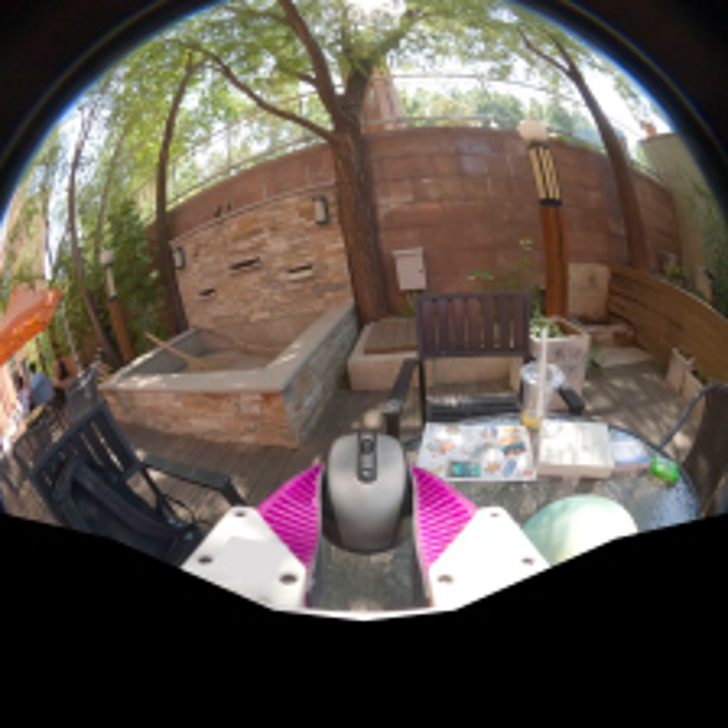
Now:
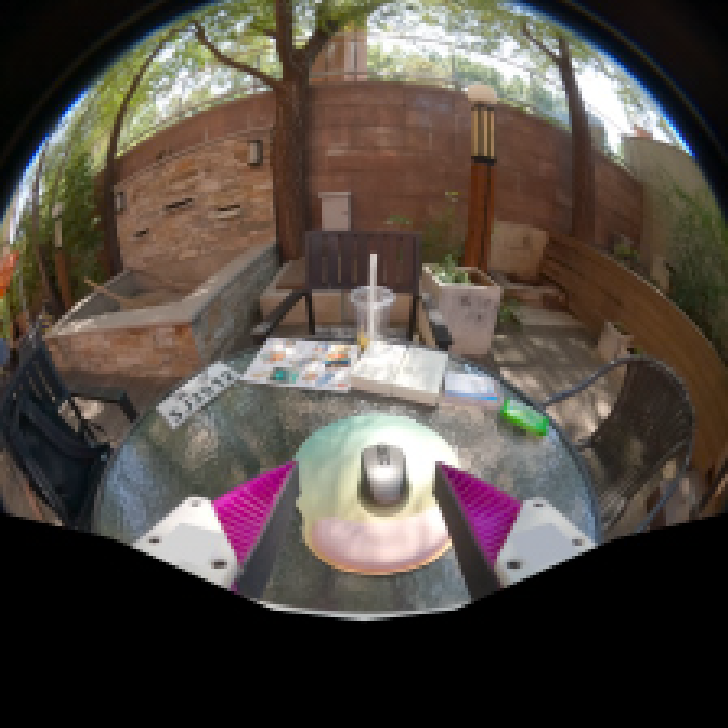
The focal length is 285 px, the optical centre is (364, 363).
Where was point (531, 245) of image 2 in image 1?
[597, 283]
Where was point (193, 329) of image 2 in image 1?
[283, 398]
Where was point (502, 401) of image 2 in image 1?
[651, 460]
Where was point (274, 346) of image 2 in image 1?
[436, 433]
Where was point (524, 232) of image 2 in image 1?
[589, 270]
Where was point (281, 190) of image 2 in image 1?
[353, 249]
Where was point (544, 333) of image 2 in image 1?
[622, 373]
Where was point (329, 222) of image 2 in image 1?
[407, 281]
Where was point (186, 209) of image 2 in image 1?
[255, 269]
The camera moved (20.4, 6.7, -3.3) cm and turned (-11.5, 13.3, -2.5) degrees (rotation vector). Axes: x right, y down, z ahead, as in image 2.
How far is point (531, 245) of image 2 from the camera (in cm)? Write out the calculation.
In image 1: (597, 283)
Lens distortion: too large to triangulate
Depth ≈ 289.6 cm
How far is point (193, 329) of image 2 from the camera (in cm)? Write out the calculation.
In image 1: (283, 398)
Lens distortion: too large to triangulate
Depth ≈ 145.1 cm
